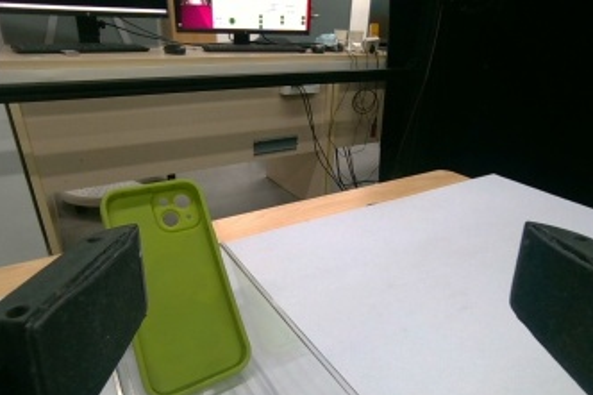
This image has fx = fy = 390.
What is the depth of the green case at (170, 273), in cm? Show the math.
Actual size: about 15.2 cm
Edges: (145, 185), (203, 388)
Apparent size = sqrt((203 - 145)^2 + (388 - 185)^2) = 211 px
Depth = focal length * actual size / apparent size = 390 * 15.2 / 211 = 28.1 cm
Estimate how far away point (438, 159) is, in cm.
161.7
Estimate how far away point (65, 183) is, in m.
1.326
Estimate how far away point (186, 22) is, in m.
1.642
